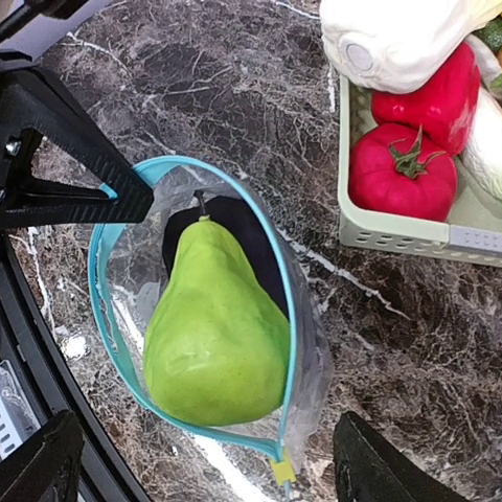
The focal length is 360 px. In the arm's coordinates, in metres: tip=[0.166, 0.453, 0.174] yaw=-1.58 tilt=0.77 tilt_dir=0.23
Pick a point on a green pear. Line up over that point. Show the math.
Green pear: at (218, 340)
Where the gripper would land: (225, 418)
Error right in the picture ~ 0.000 m
Error up in the picture ~ 0.028 m
Picture right, in the arm's axes = (cos(yaw), sin(yaw)) = (cos(-1.58), sin(-1.58)) = (-0.009, -1.000)
Picture up, in the arm's axes = (-sin(yaw), cos(yaw)) = (1.000, -0.009)
Move = error right * picture right + error up * picture up = 0.000 * (-0.009, -1.000) + 0.028 * (1.000, -0.009) = (0.028, 0.000) m
New position = tip + move = (0.166, 0.453) + (0.028, 0.000) = (0.194, 0.453) m
Distance to move = sqrt(0.028**2 + 0.000**2) = 0.028 m
Lined up before the move (within 0.02 m)? 0.028 >= 0.02, so no
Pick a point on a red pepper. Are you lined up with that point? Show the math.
Red pepper: at (442, 107)
Where the gripper would land: (225, 418)
Error right in the picture ~ 0.136 m
Error up in the picture ~ 0.161 m
Picture right, in the arm's axes = (cos(yaw), sin(yaw)) = (cos(-1.58), sin(-1.58)) = (-0.009, -1.000)
Picture up, in the arm's axes = (-sin(yaw), cos(yaw)) = (1.000, -0.009)
Move = error right * picture right + error up * picture up = 0.136 * (-0.009, -1.000) + 0.161 * (1.000, -0.009) = (0.160, -0.137) m
New position = tip + move = (0.166, 0.453) + (0.160, -0.137) = (0.326, 0.316) m
Distance to move = sqrt(0.160**2 + (-0.137)**2) = 0.211 m
Lined up (within 0.02 m)? 0.211 >= 0.02, so no
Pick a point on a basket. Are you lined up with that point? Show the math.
Basket: at (475, 234)
Where the gripper would land: (225, 418)
Error right in the picture ~ 0.131 m
Error up in the picture ~ 0.076 m
Picture right, in the arm's axes = (cos(yaw), sin(yaw)) = (cos(-1.58), sin(-1.58)) = (-0.009, -1.000)
Picture up, in the arm's axes = (-sin(yaw), cos(yaw)) = (1.000, -0.009)
Move = error right * picture right + error up * picture up = 0.131 * (-0.009, -1.000) + 0.076 * (1.000, -0.009) = (0.075, -0.132) m
New position = tip + move = (0.166, 0.453) + (0.075, -0.132) = (0.241, 0.321) m
Distance to move = sqrt(0.075**2 + (-0.132)**2) = 0.152 m
Lined up (within 0.02 m)? 0.152 >= 0.02, so no
